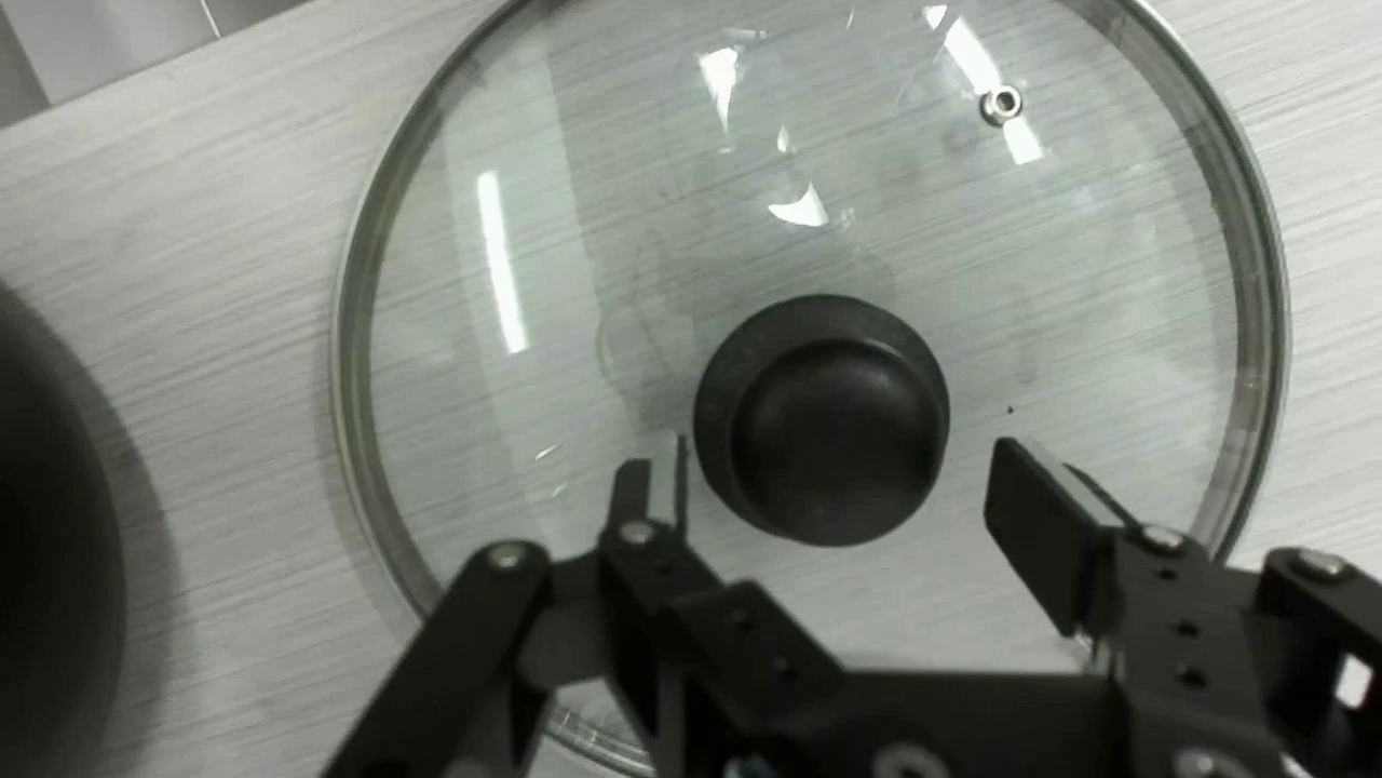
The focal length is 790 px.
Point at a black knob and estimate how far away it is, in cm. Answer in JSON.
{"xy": [823, 401], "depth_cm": 17.2}
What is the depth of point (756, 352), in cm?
18.1
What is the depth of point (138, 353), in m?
0.22
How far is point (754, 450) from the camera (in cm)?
17.5
